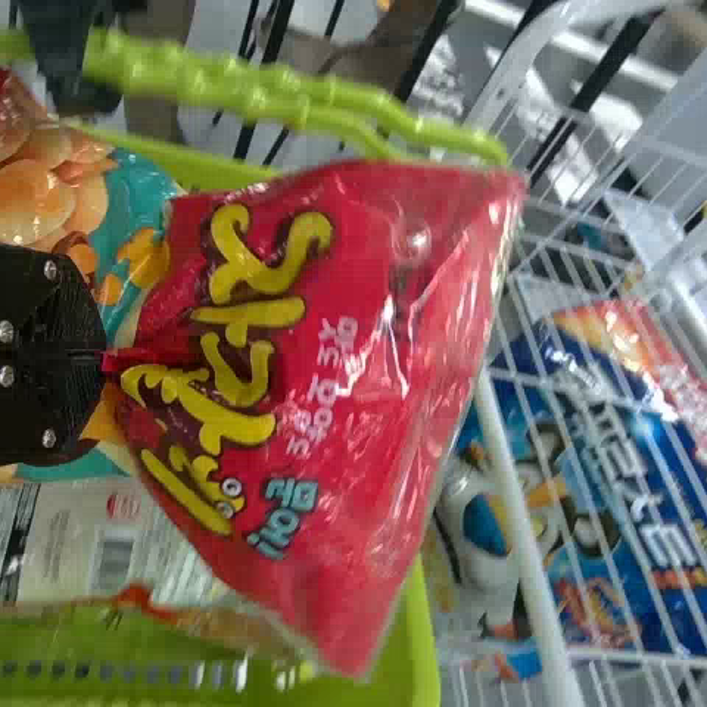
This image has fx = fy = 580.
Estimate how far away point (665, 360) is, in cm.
46.3
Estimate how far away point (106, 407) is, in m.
0.186
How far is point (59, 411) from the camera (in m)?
0.153
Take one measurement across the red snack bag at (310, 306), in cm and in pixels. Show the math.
Physical size ≈ 14.0 cm
Opposite edges: (220, 577), (360, 161)
Apparent size = √((360 − 220)² + (577 − 161)²) = 439 px
